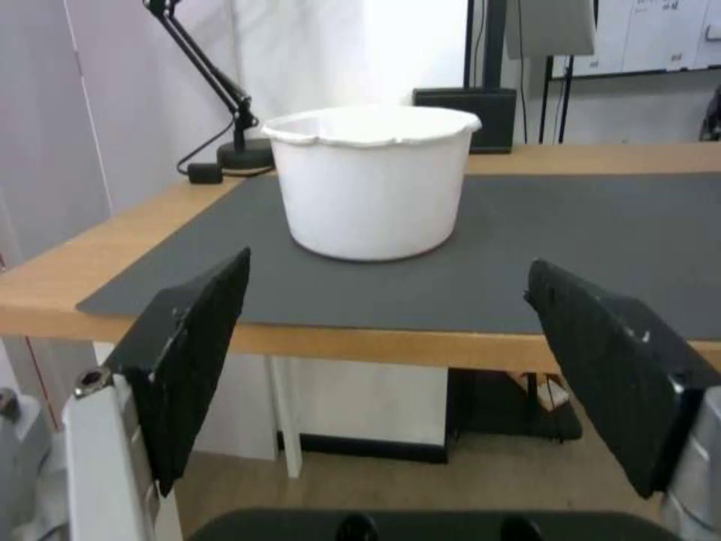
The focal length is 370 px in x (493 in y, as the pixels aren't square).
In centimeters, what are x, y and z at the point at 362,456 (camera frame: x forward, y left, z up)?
(121.5, -1.0, -46.1)

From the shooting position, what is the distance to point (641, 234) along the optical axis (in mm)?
392

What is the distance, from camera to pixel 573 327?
10.5 cm

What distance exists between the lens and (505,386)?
4.360 feet

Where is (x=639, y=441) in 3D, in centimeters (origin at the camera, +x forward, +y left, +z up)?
(8.3, -6.4, -2.9)

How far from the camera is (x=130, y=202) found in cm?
101.1

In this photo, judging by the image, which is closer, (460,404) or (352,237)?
(352,237)

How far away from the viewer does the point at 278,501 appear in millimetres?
1111

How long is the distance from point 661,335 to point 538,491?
1.21 meters

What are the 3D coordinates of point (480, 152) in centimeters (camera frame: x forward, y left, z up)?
(76.1, -25.2, 18.4)

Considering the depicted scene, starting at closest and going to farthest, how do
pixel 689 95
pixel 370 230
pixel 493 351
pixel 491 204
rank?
pixel 493 351 → pixel 370 230 → pixel 491 204 → pixel 689 95

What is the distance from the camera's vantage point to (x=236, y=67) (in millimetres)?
882

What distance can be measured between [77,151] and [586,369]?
3.732ft

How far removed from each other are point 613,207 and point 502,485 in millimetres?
856

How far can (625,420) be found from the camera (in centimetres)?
8.7

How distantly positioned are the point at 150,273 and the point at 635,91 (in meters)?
3.40

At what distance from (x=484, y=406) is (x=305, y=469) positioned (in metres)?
0.62

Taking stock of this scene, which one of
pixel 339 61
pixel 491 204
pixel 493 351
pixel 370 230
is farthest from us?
pixel 339 61

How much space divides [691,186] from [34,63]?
1.23 metres

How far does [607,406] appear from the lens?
92 mm

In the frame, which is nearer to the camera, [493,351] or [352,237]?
[493,351]

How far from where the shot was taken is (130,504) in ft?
0.19

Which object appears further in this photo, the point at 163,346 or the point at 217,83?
the point at 217,83
